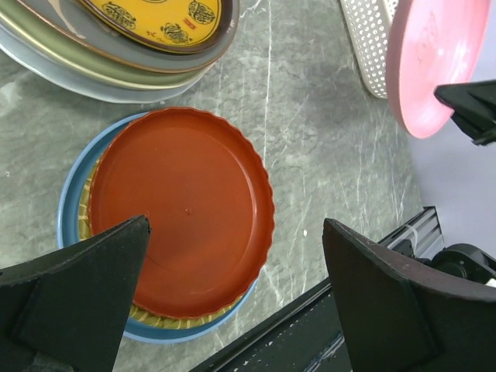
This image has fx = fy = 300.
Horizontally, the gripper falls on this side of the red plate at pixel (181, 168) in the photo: right
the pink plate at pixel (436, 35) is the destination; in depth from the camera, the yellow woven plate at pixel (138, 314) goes farther
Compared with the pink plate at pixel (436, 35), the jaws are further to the left in the image.
